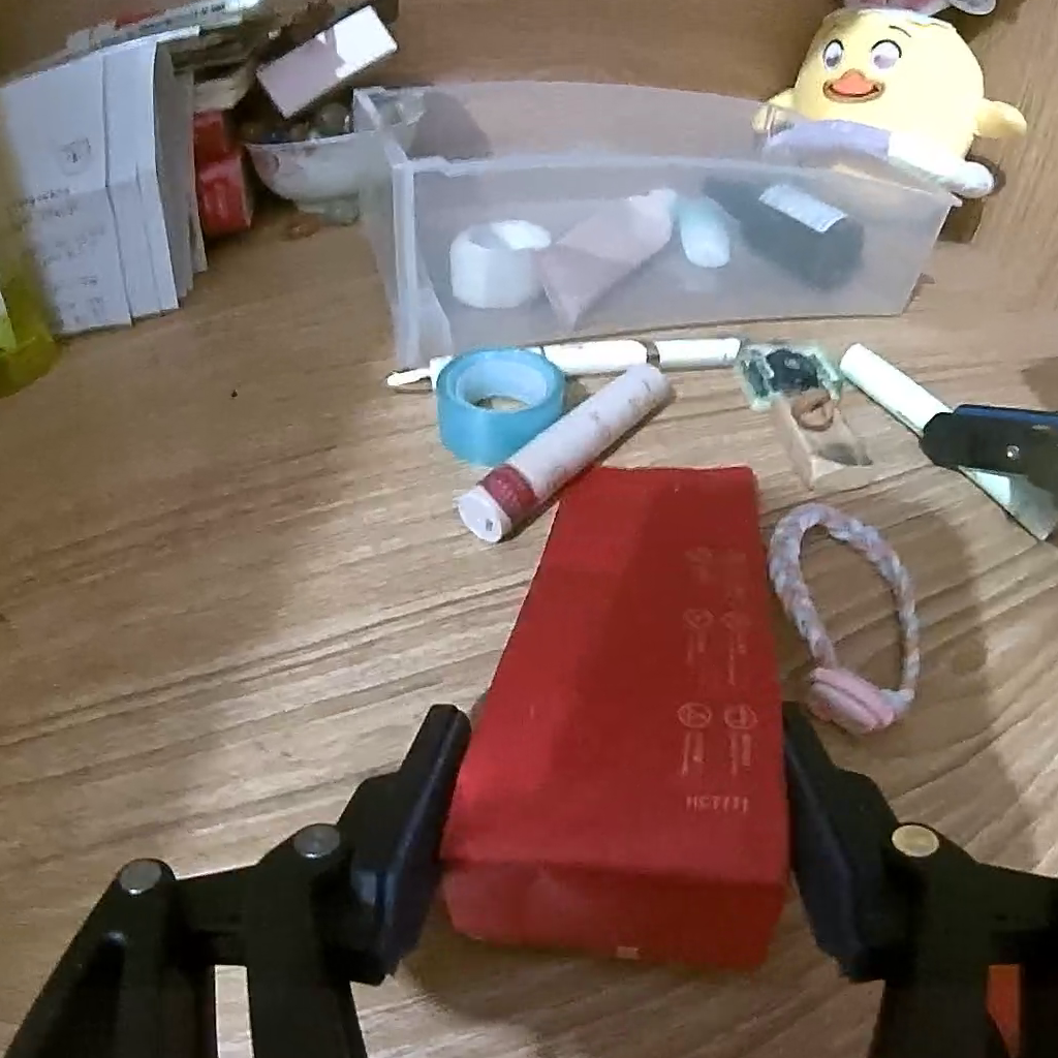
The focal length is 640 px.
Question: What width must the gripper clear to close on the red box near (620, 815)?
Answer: about 52 millimeters

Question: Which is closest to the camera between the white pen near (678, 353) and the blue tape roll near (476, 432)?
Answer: the blue tape roll

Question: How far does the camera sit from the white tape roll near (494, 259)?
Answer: about 187 millimeters

